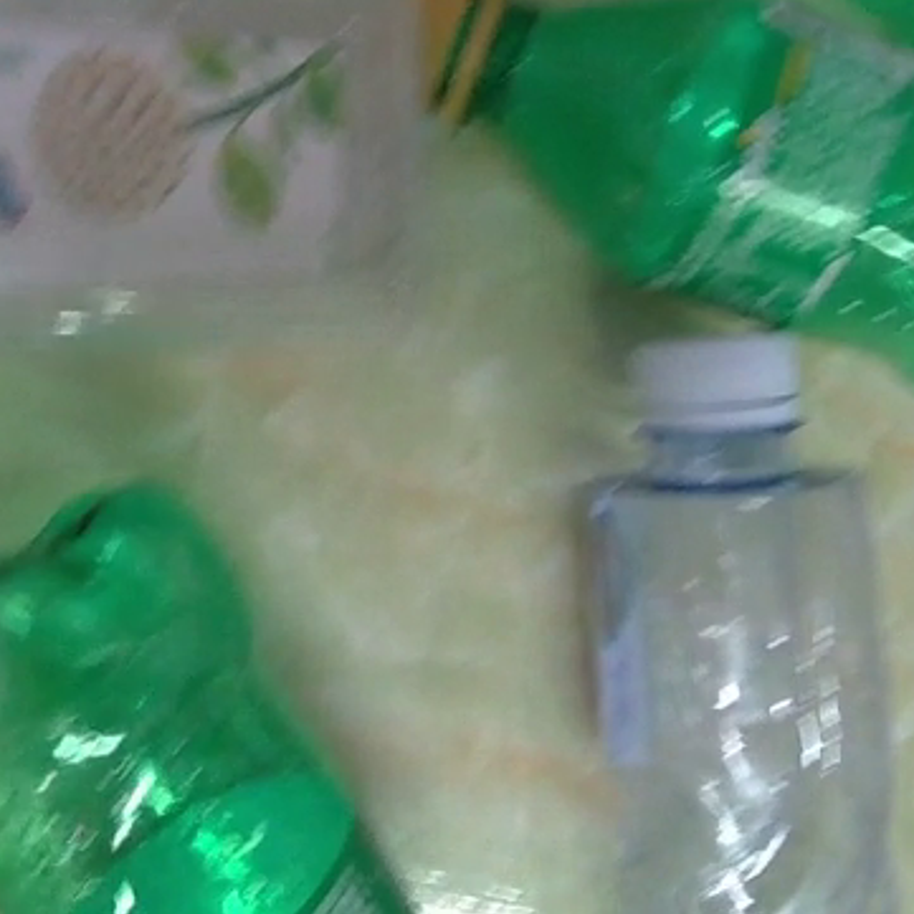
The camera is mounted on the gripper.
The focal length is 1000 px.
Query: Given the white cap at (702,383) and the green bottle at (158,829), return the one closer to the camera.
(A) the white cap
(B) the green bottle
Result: (B)
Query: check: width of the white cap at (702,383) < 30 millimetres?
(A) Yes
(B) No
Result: (A)
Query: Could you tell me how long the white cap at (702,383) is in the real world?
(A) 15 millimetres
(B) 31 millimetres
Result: (B)
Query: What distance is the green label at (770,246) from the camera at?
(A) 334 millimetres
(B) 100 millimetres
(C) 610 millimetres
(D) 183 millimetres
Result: (D)
